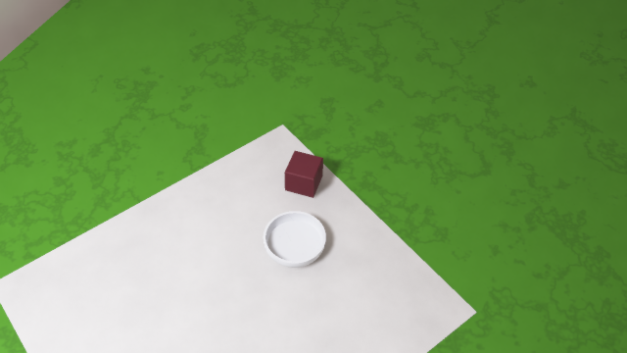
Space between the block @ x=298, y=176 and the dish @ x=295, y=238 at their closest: 1.2 inches
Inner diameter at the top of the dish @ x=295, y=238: 2.3 inches
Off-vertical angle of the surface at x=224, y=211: 90°
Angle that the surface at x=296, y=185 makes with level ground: 90°
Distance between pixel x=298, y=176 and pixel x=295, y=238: 2.6 inches
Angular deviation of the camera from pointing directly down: 39°
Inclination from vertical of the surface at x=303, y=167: 90°
